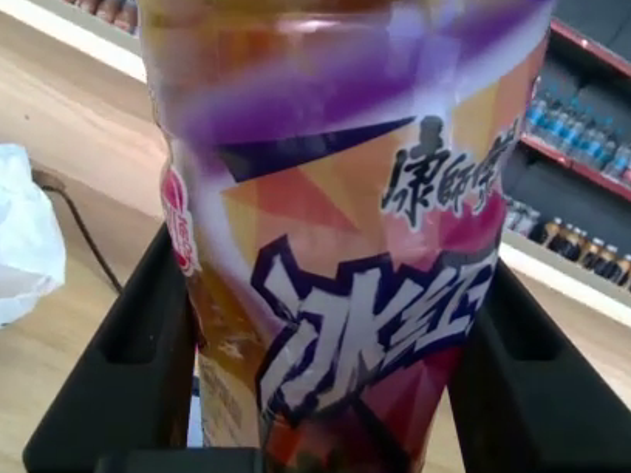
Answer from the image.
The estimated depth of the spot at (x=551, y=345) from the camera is 0.086 metres.
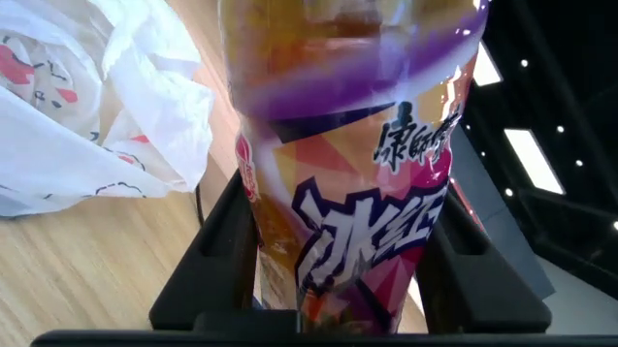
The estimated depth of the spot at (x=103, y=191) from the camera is 0.197 metres.
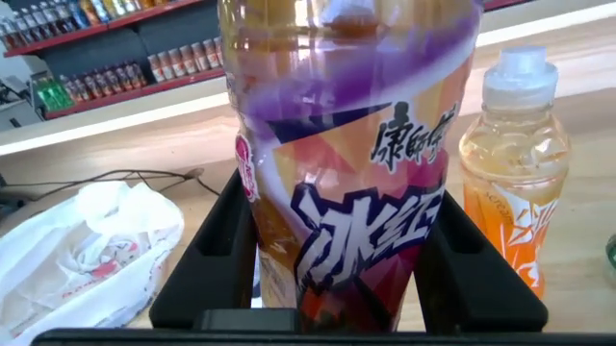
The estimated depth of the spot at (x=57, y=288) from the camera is 0.467 metres.
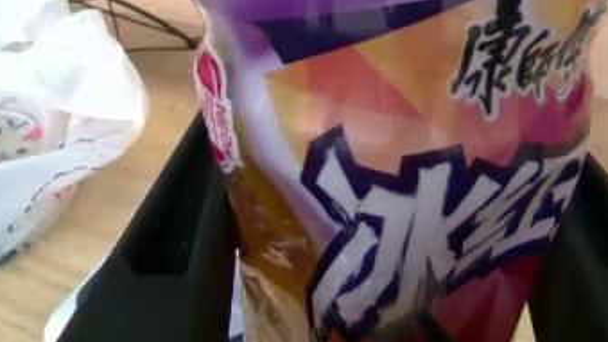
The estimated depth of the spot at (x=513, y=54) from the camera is 0.063 metres.
